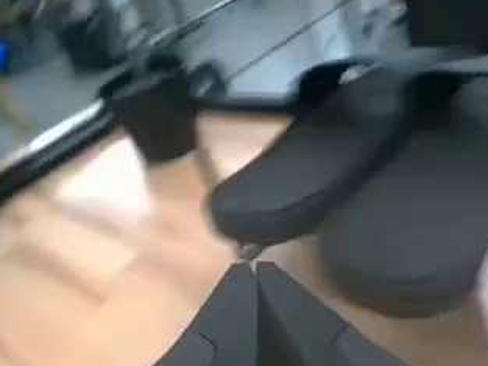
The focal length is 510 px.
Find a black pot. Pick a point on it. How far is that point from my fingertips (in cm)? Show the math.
Where the fingertips would meet: pixel (257, 278), depth ≈ 10.9 cm
Black pot: pixel (147, 97), depth ≈ 54.9 cm
Ahead = object depth − fingertip depth = 54.9 − 10.9 = 44.0 cm
Right of the fingertips ≈ -7.7 cm
Down from the fingertips ≈ -12.2 cm
Straight-line distance = √(ahead² + right² + down²) = √(44.0² + (-7.7)² + (-12.2)²) = 46.3 cm
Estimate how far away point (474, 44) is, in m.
2.235
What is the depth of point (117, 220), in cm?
53.2
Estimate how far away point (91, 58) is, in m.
4.718
